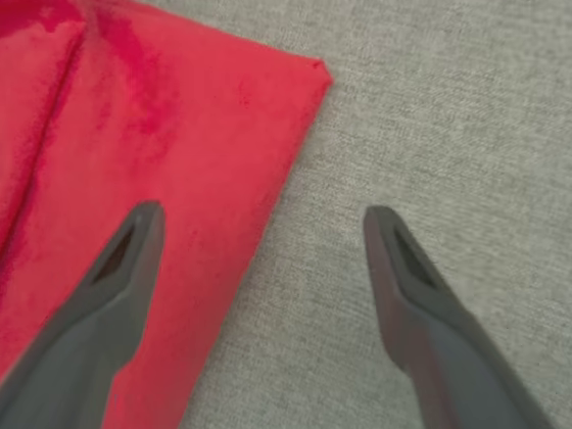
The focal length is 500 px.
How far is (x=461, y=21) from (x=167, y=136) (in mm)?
97

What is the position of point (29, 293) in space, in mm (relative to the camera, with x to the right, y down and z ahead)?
(-87, 27, 165)

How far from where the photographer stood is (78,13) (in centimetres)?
14.9

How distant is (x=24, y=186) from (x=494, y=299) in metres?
0.149

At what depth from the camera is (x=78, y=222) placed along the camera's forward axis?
0.161m

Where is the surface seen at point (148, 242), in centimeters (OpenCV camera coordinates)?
(-2.6, 0.5, 9.5)

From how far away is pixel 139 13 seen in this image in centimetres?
15.9

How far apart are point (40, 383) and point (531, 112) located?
0.141 meters

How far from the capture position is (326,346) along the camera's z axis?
16.4cm

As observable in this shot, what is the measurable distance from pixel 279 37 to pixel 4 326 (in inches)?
5.29

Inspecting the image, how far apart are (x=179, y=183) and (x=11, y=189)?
55mm

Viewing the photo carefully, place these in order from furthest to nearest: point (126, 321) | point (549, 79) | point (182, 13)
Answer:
point (182, 13), point (549, 79), point (126, 321)

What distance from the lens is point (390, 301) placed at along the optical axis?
8.8 cm

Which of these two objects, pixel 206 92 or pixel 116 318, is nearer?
pixel 116 318

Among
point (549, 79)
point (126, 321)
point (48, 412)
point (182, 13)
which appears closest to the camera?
point (48, 412)

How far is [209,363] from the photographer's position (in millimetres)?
174

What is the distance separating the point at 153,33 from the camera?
6.22 inches

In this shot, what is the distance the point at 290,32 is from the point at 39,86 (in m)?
0.083

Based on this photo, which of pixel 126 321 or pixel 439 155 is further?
pixel 439 155

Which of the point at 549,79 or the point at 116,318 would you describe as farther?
the point at 549,79

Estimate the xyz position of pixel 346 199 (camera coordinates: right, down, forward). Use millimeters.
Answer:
(18, -5, 160)

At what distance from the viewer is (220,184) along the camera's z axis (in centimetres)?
15.5

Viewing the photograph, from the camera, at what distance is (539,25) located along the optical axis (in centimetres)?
14.8
